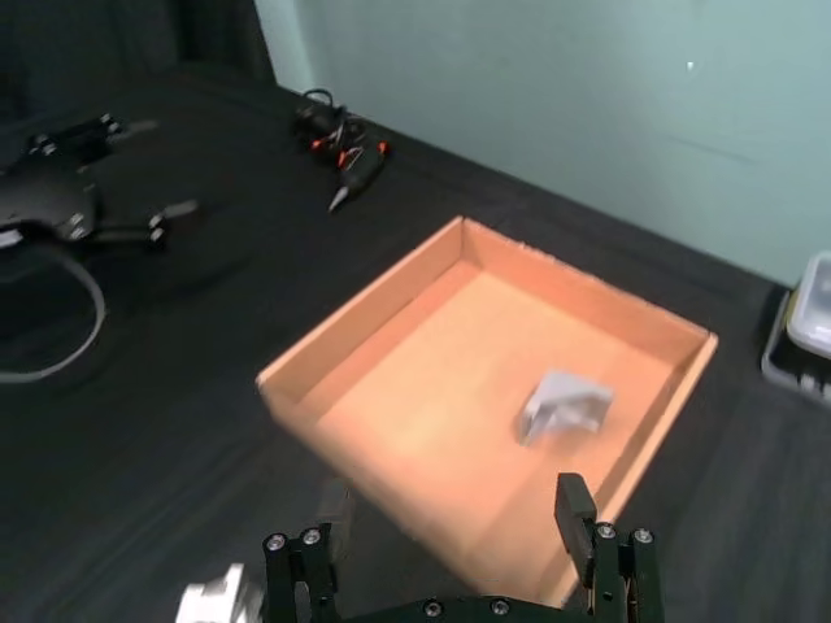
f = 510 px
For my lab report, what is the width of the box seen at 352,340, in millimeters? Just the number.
202
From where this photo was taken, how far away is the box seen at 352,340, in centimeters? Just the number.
35.7
